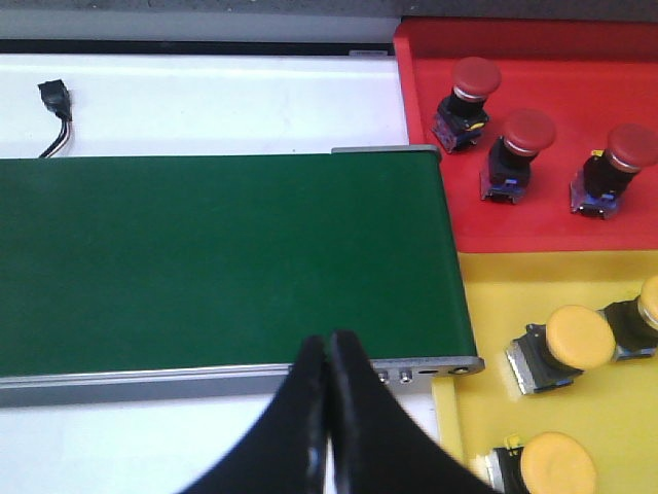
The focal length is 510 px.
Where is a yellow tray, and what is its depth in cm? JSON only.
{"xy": [607, 411], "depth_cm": 34.4}
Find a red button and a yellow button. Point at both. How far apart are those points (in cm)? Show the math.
Red button: pixel (476, 76), depth ≈ 39.0 cm
Yellow button: pixel (556, 465), depth ≈ 25.9 cm
Gap in the image plane ≈ 23.8 cm
Depth gap = 39.0 − 25.9 = 13.1 cm
Straight-line distance = √(gap in the image plane² + depth gap²) = √(23.8² + 13.1²) = 27.2 cm
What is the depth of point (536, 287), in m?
0.387
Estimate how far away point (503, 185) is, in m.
0.403
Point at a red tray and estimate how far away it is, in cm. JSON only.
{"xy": [588, 74], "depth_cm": 50.3}
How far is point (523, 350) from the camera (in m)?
0.338
